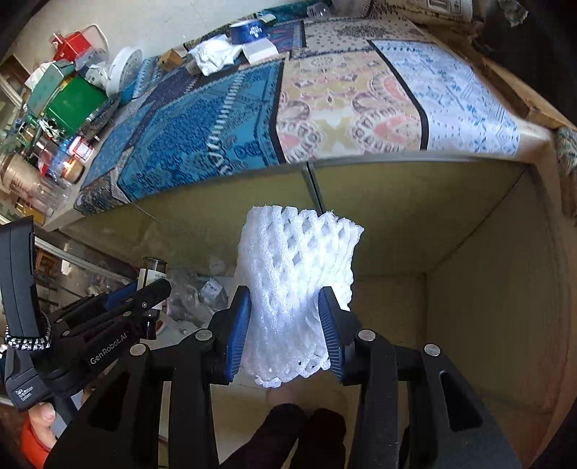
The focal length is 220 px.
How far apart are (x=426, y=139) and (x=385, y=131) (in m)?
0.039

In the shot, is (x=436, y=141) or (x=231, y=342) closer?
(x=231, y=342)

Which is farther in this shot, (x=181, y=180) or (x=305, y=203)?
(x=305, y=203)

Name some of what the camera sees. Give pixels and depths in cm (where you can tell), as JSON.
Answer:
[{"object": "blue cup", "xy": [250, 30]}, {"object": "white cloth", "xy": [213, 56], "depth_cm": 27.2}, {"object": "white foam fruit net", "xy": [296, 288]}, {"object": "bottle", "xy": [154, 269]}, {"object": "patterned blue cloth", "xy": [202, 119], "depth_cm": 22.9}]

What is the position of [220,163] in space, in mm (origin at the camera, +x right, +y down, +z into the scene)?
(-62, -76, 210)

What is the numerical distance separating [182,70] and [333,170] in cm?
49.0

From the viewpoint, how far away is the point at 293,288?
0.388ft

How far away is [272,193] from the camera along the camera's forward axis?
30.1 centimetres

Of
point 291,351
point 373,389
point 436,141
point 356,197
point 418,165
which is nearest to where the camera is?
point 373,389

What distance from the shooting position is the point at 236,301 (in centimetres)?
10.3

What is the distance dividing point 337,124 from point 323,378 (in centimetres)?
85.0

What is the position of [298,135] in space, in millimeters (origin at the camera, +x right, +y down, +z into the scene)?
(14, -88, 176)

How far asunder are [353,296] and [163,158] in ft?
2.482

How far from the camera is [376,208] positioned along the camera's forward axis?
0.312m

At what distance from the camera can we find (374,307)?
2.429 feet

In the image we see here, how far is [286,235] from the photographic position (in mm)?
132

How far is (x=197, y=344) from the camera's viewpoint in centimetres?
7.0

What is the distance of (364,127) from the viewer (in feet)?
0.515
